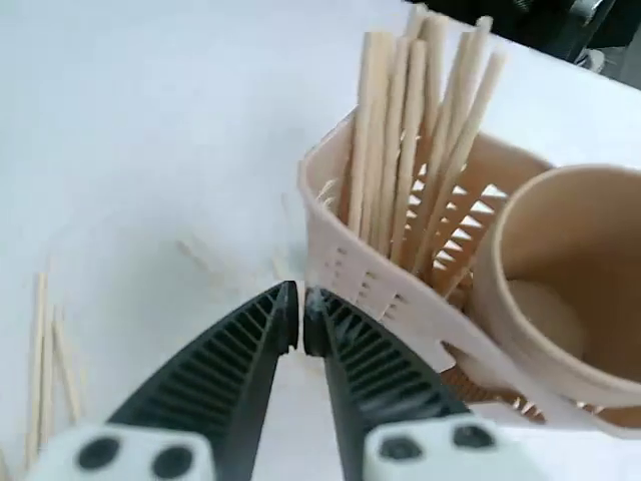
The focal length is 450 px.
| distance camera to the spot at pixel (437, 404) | 0.09 m |
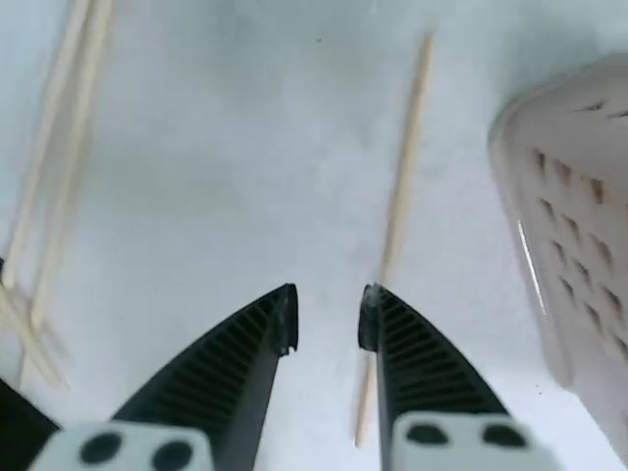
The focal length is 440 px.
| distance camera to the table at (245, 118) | 0.17 m |
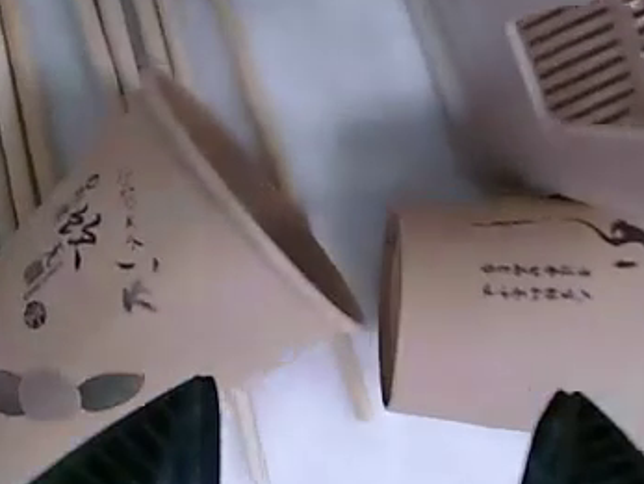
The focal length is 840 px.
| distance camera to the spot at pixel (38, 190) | 0.22 m |
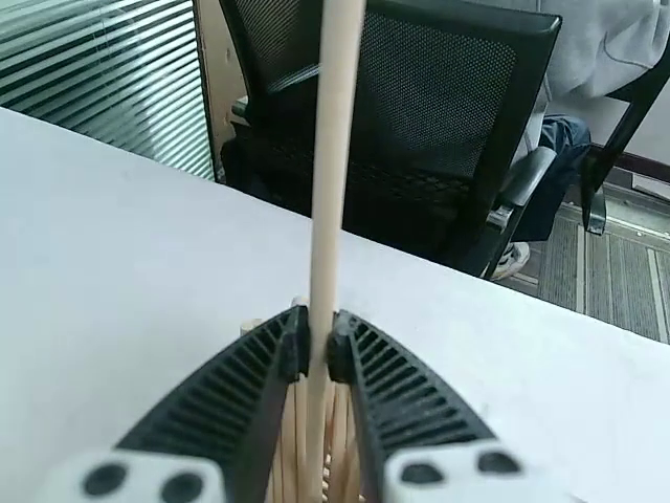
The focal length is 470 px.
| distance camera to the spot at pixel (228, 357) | 0.11 m |
